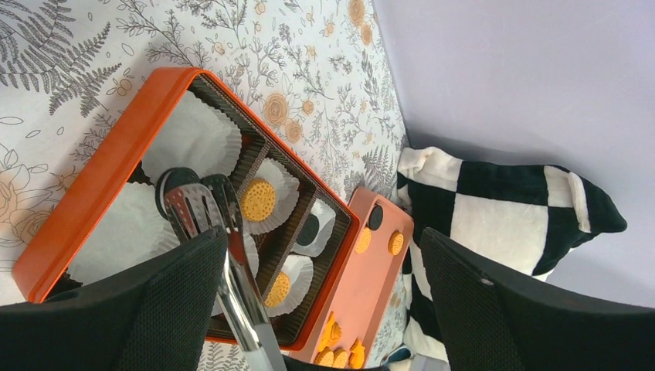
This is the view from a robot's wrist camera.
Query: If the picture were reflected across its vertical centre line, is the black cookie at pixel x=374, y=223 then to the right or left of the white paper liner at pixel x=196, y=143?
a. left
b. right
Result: a
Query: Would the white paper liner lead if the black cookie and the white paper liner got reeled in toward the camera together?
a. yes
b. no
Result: a
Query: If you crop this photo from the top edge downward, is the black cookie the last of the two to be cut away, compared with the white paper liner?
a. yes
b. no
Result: a
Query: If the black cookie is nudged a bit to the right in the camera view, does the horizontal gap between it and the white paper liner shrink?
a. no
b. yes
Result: a
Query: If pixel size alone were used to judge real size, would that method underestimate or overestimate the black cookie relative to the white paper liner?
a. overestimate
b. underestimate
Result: b
